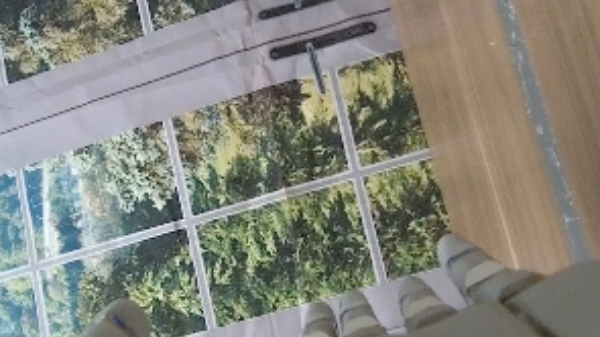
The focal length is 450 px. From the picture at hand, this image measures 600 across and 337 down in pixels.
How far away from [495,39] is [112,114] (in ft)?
1.443

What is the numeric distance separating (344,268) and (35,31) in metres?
0.479

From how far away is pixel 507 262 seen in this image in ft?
1.152

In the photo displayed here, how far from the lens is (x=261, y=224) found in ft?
1.708

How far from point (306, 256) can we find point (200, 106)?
8.15 inches

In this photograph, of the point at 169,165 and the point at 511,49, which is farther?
the point at 169,165

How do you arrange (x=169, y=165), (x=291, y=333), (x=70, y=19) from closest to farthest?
(x=291, y=333) < (x=169, y=165) < (x=70, y=19)

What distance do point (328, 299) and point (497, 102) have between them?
0.282 meters

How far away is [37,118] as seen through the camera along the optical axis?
0.566 m

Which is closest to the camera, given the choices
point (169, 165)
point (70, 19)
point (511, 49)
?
point (511, 49)

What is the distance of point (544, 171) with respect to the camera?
0.260 m

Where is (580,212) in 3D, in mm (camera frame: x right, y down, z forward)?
(139, 21, 230)

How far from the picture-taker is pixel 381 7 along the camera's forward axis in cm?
55.6

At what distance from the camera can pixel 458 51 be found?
0.353m

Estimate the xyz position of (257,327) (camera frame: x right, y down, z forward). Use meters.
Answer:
(-0.050, 0.169, 0.501)

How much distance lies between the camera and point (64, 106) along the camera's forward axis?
565mm

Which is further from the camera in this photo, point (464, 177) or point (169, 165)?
point (169, 165)

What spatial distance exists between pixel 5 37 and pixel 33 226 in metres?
0.232

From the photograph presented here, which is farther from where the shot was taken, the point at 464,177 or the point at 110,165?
the point at 110,165

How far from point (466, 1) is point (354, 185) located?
242 mm

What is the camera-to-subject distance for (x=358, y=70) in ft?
1.783

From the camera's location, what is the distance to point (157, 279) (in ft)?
1.696

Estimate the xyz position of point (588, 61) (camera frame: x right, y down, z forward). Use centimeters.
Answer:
(12.0, -4.0, 20.0)
